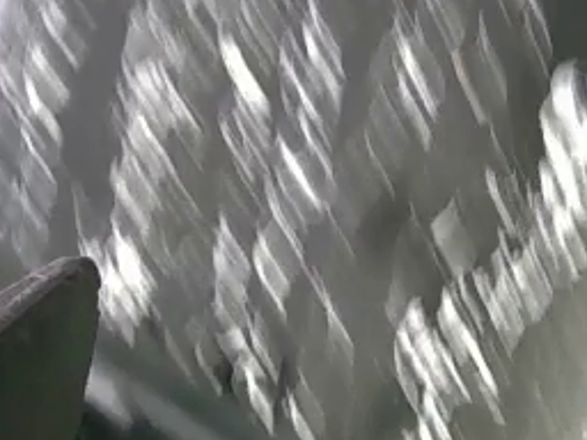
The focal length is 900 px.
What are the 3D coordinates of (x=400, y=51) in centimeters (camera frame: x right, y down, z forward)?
(5.1, -8.1, 42.7)

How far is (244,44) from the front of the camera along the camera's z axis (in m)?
0.509

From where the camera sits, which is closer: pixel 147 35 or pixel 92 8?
pixel 147 35

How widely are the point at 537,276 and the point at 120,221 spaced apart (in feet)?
0.997

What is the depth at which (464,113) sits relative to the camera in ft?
1.310

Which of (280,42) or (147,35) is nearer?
(280,42)

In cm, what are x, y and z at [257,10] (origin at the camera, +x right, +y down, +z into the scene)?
(-2.0, -11.8, 50.2)

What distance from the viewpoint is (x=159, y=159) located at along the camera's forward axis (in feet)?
1.834

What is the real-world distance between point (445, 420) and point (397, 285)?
6.5cm

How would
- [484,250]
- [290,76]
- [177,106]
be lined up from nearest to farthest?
[484,250] → [290,76] → [177,106]

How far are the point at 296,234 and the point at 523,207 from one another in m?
0.136

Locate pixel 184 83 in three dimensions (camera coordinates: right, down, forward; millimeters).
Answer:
(-65, -83, 545)

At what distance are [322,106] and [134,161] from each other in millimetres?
165

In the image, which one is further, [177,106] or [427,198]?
[177,106]

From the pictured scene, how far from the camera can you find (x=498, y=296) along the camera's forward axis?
383mm

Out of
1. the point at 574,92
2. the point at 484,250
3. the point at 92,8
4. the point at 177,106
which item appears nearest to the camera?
the point at 574,92

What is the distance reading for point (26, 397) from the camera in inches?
4.82

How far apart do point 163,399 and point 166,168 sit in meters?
0.138

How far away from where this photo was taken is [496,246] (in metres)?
0.385

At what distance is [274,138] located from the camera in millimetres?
488

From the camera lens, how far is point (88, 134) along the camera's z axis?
61.8cm

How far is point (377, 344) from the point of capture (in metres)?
0.431

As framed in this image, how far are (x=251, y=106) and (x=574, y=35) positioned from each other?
19.8 centimetres
